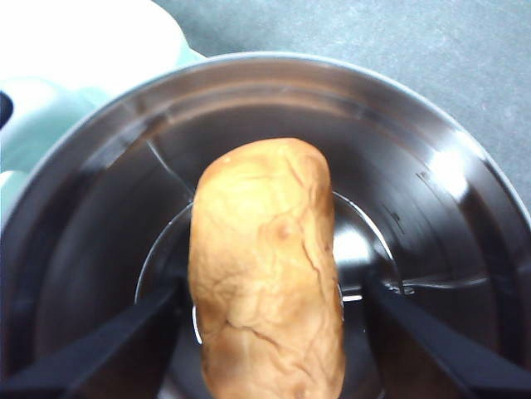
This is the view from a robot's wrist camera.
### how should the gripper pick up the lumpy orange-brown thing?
close the fingers gently on its two long sides and lift it straight up so it doesn't bump the rim.

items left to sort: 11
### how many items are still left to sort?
11 items

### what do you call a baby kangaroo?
a joey

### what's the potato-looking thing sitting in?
it's sitting in a dark, shiny round metal container.

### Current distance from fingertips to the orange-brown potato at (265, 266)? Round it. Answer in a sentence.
From the end effector fingertips to the orange-brown potato at (265, 266) it is 3cm.

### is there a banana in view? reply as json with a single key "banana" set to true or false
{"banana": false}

